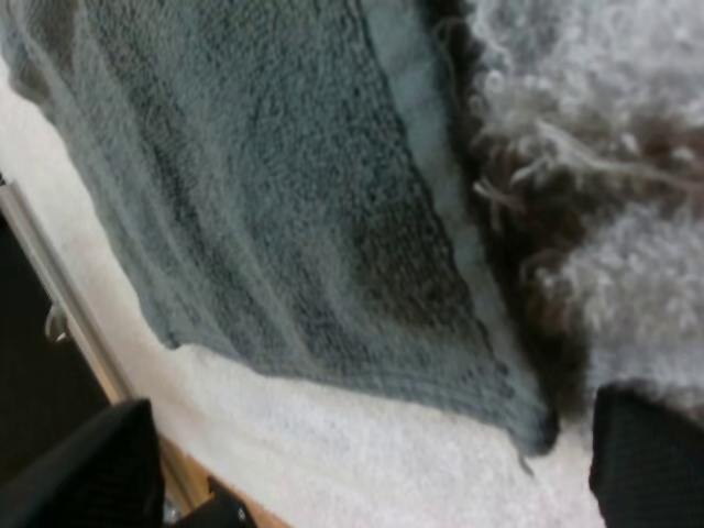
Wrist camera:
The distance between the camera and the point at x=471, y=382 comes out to 134 millimeters.
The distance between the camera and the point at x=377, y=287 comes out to 144 millimeters.
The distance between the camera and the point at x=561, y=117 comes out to 91 millimeters.
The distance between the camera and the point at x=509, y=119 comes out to 98 millimeters.
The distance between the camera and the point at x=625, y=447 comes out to 94 millimeters.
